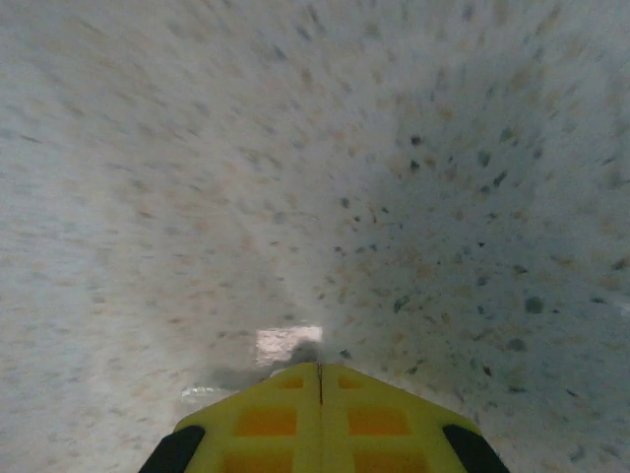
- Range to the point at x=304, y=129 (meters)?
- Approximately 0.091 meters.
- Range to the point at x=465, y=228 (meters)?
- Approximately 0.084 meters.
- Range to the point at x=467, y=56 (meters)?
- Approximately 0.076 meters.
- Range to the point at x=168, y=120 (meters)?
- Approximately 0.102 meters.
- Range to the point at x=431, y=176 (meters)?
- Approximately 0.084 meters.
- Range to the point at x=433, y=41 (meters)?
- Approximately 0.077 meters.
